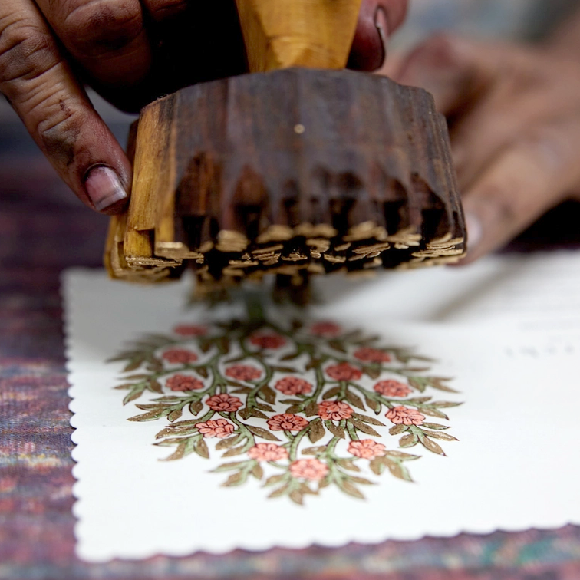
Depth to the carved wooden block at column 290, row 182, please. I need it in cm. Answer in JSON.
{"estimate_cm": 22.0}

